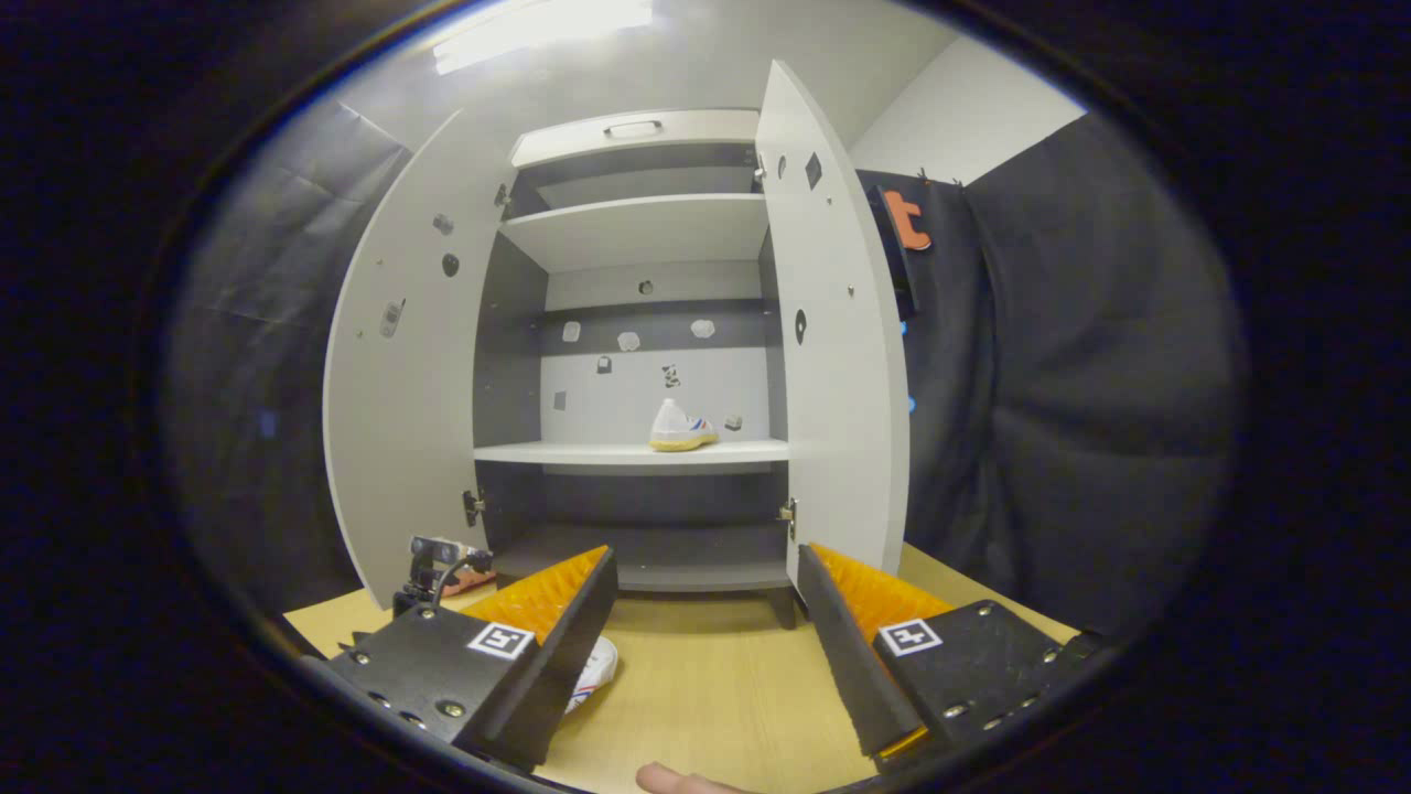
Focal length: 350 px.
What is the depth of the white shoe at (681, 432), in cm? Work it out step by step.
Physical size ≈ 7.8 cm
Edges: (654, 419), (704, 444)
Size in the image = sqrt((704 - 654)^2 + (444 - 419)^2) = 56 px
Depth = focal length * physical size / size in the image = 350 * 7.8 / 56 = 48.8 cm
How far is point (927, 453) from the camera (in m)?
0.90
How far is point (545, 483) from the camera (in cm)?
69.1
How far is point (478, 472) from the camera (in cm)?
47.0
